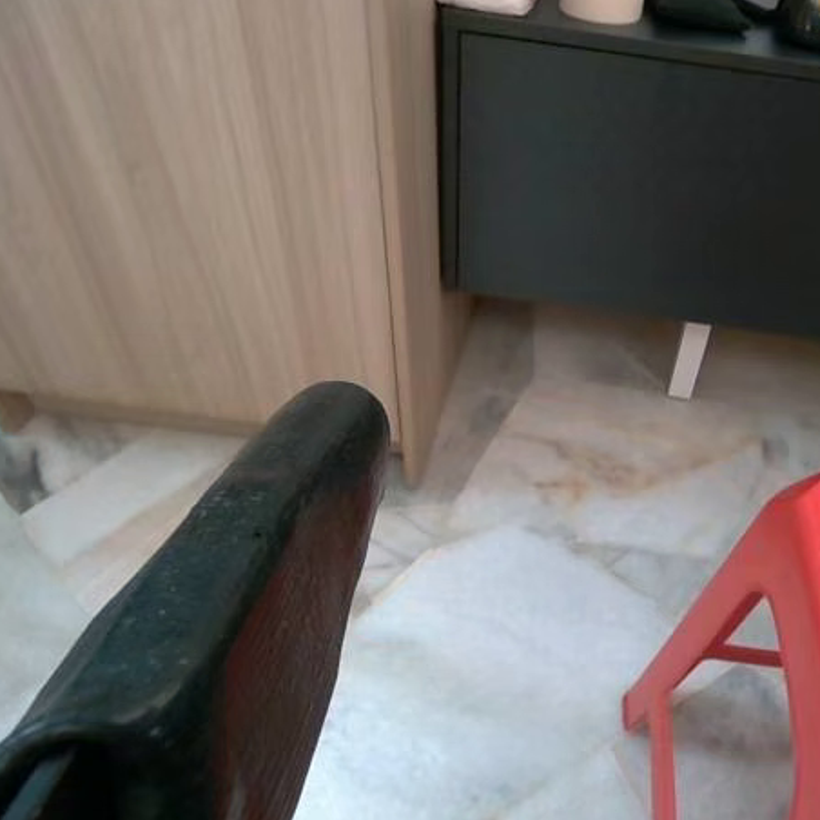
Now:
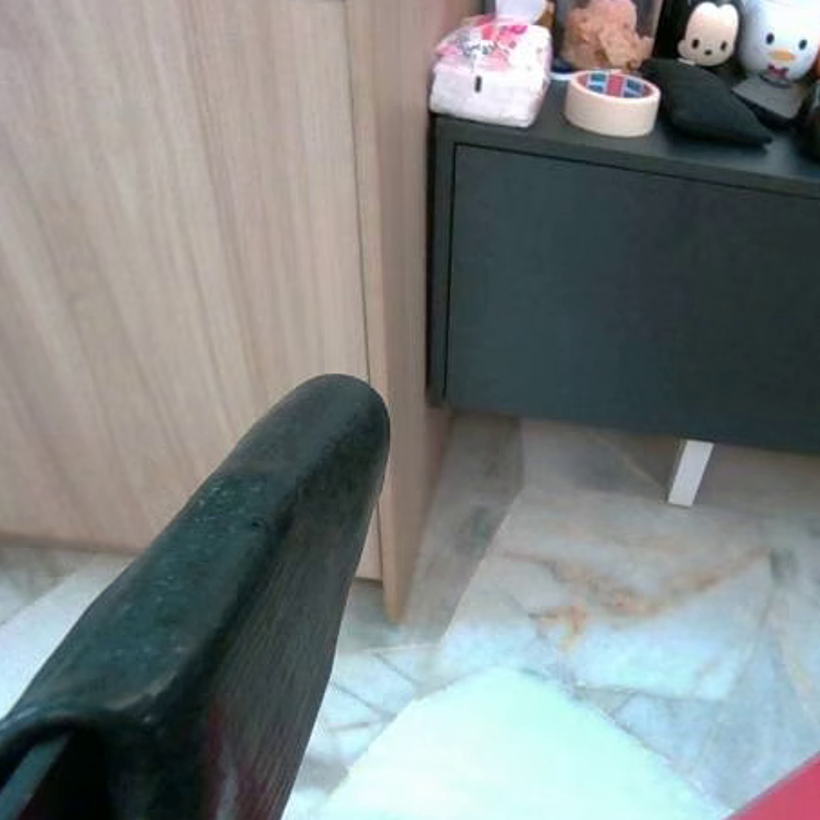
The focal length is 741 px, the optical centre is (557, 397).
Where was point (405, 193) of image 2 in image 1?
[414, 71]
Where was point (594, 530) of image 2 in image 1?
[598, 417]
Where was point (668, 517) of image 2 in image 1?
[667, 408]
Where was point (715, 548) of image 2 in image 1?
[711, 435]
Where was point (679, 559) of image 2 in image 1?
[677, 443]
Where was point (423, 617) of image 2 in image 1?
[439, 484]
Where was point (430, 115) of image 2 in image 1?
[437, 5]
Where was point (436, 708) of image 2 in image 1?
[451, 555]
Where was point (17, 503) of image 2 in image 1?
[86, 369]
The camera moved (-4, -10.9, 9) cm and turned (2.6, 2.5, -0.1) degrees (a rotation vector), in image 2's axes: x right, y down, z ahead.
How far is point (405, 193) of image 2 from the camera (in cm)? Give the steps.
In image 1: (414, 71)
Lens distortion: small
Corrected for the turn = (414, 71) rotated by (-2.6, -2.5, 0.1) degrees = (384, 107)
Shift in y = 107 - 193 = -86 px
Pixels from centre = 107 - 397 = -290 px
Depth = (focal length * move down - pixels from centre * move ahead) / shift = (741 * (-10.9) - (-290) * 9) / (-86) = (-8076.9 - (-2610)) / (-86) = -5466.9 / (-86) = 63.6 cm
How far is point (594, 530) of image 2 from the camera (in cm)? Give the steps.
In image 1: (598, 417)
Lens distortion: small
Corrected for the turn = (598, 417) rotated by (-2.6, -2.5, 0.1) degrees = (566, 451)
Shift in y = 451 - 530 = -79 px
Pixels from centre = 451 - 397 = 54 px
Depth = (focal length * move down - pixels from centre * move ahead) / shift = (741 * (-10.9) - 54 * 9) / (-79) = (-8076.9 - 486) / (-79) = -8562.9 / (-79) = 108.4 cm
